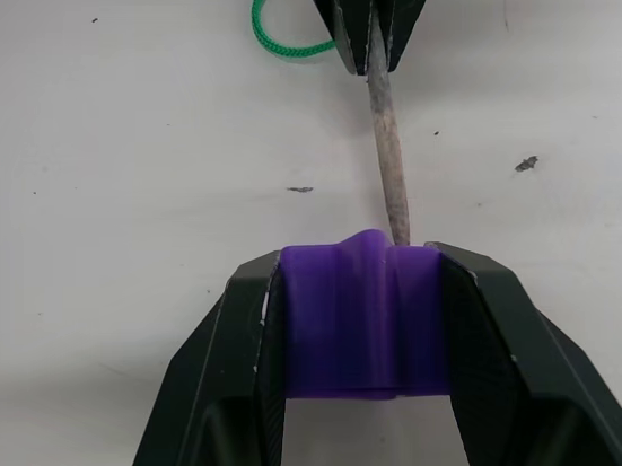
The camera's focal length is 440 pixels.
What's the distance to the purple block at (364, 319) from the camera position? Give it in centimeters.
8.0 cm
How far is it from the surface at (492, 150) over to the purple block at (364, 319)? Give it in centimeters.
6.5 cm
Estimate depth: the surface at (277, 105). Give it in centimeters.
11.8 cm
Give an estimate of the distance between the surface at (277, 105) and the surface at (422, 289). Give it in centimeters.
6.4 cm
